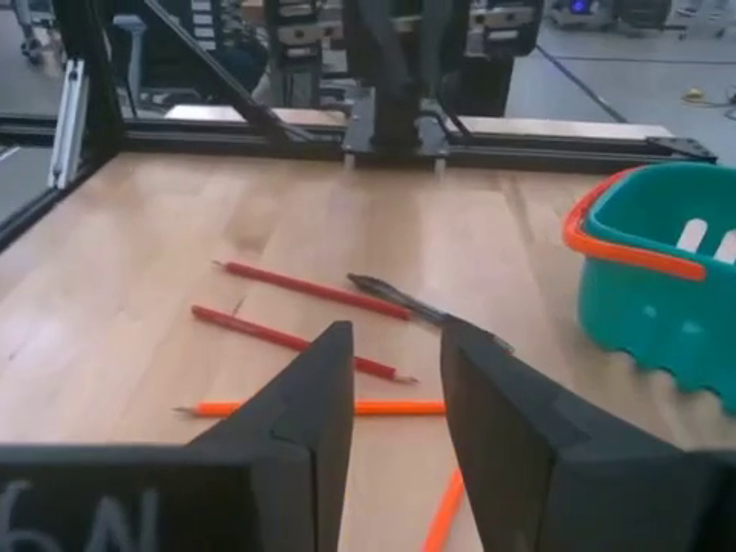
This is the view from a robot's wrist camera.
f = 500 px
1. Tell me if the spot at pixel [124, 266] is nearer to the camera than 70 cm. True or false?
True
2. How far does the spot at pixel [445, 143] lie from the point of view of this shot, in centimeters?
60.5 cm
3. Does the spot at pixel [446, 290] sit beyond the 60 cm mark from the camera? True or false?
False
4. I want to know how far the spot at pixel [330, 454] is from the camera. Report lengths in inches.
2.9 in
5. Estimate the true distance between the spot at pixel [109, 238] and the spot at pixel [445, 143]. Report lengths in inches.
15.2 in
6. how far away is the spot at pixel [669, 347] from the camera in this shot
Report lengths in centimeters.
31.4 cm
